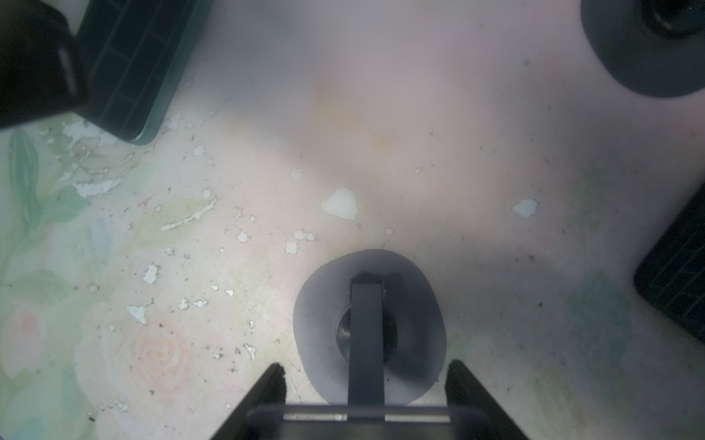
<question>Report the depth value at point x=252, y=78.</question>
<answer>approx. 6.4 inches</answer>
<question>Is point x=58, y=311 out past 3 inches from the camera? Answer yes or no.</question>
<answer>yes</answer>
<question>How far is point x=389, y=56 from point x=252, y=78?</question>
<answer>approx. 3.3 inches</answer>
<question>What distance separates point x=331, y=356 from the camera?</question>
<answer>approx. 5.5 inches</answer>
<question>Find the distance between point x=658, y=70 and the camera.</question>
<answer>approx. 5.1 inches</answer>
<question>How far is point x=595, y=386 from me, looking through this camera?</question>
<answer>approx. 5.0 inches</answer>
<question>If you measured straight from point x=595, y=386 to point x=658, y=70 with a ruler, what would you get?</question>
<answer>approx. 6.1 inches</answer>
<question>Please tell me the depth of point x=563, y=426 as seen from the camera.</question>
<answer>approx. 5.0 inches</answer>
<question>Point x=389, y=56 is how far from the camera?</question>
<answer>approx. 5.9 inches</answer>
